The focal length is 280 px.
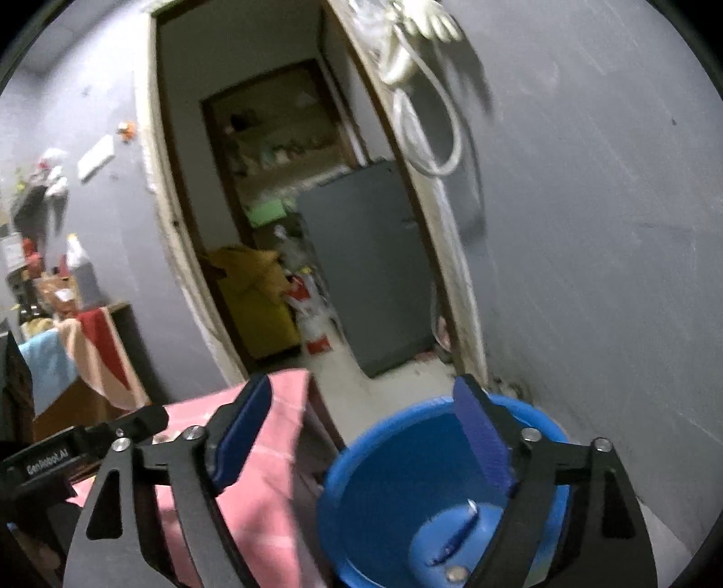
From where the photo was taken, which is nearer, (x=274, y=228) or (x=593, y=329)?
(x=593, y=329)

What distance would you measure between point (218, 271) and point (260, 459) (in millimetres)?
1572

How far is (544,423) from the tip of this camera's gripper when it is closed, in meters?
0.239

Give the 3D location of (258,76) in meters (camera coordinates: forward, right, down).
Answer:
(1.489, -0.763, -1.703)

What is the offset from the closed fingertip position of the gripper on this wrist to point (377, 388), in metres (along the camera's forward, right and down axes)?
(1.015, 0.079, 0.335)

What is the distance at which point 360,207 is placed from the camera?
1031 millimetres

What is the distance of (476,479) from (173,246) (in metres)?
0.869

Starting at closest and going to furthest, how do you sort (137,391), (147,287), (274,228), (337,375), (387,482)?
(387,482), (137,391), (147,287), (337,375), (274,228)

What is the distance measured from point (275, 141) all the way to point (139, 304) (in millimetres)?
1588

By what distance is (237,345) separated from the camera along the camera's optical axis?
80.0 cm

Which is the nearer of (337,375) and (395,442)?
(395,442)

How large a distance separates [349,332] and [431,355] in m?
0.399

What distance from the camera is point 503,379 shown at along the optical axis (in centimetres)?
84.6

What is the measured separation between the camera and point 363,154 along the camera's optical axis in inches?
65.92

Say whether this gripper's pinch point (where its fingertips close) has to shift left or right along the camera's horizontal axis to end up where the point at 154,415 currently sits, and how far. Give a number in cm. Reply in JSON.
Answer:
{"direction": "left", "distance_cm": 12.4}

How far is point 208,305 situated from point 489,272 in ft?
2.675

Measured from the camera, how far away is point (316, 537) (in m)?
0.197

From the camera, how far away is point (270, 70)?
4.845ft

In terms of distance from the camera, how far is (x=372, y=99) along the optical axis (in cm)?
70.8

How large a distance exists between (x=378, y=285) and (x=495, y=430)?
103.7 centimetres

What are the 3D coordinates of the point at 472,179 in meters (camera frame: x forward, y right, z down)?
(0.662, 0.311, -0.333)

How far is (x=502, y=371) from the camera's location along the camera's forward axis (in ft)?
2.775

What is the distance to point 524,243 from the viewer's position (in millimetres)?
563

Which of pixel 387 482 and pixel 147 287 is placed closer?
pixel 387 482

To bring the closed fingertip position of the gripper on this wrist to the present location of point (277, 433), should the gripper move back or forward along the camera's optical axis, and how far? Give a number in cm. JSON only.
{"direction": "forward", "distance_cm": 13.7}

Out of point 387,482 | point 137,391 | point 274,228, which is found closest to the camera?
point 387,482

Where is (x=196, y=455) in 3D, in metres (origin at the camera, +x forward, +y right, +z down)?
(0.062, -0.048, 0.045)
